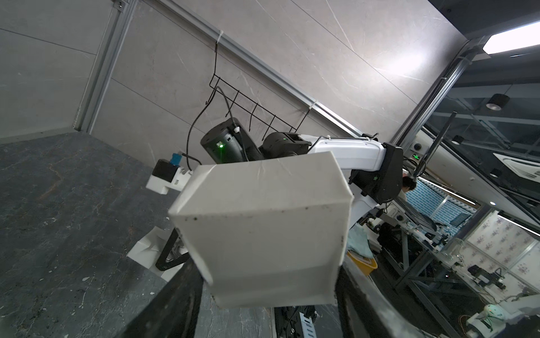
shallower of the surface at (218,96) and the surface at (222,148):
the surface at (222,148)
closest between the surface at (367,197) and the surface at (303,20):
the surface at (367,197)
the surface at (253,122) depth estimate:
705 mm
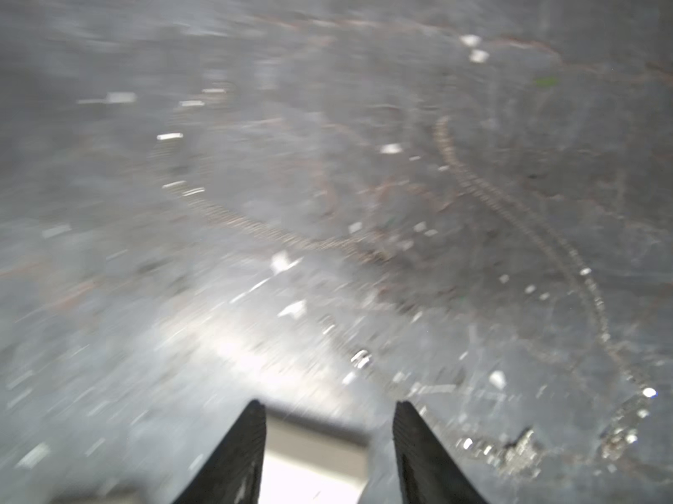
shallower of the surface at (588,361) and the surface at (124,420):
the surface at (588,361)
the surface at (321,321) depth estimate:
148 mm
